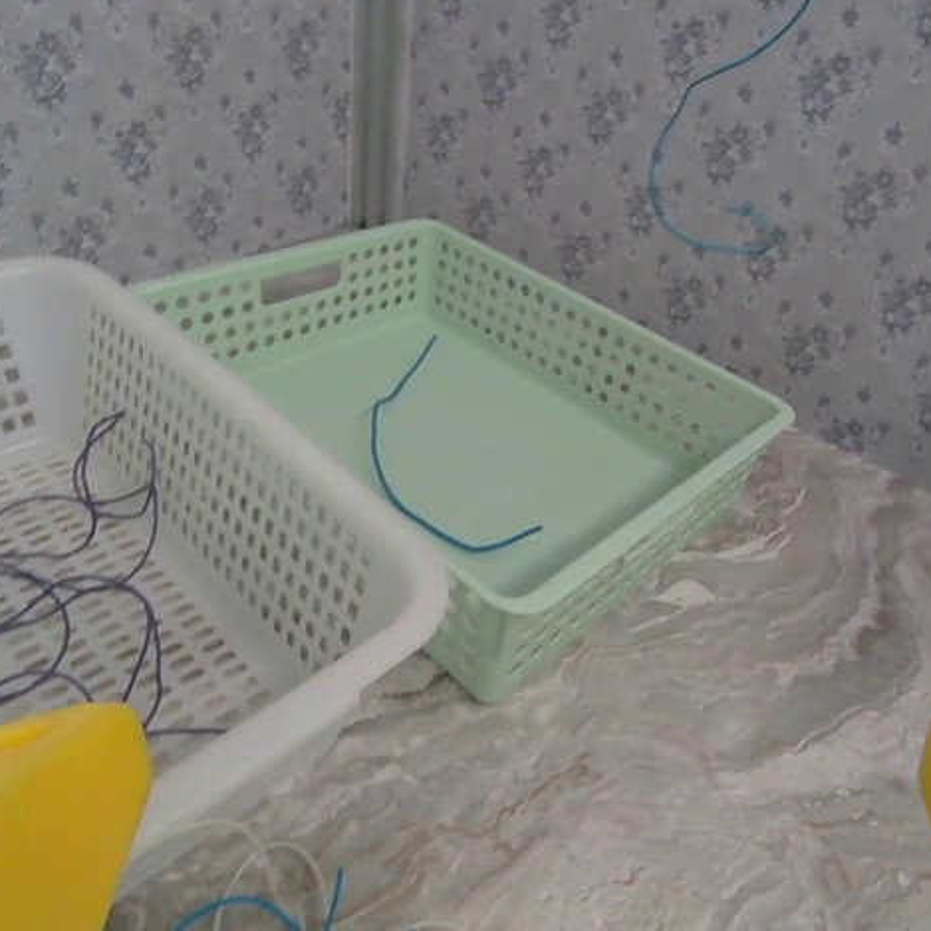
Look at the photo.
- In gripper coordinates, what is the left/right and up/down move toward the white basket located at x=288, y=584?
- 11 cm left, then 13 cm down
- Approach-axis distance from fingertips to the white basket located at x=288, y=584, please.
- 22 cm
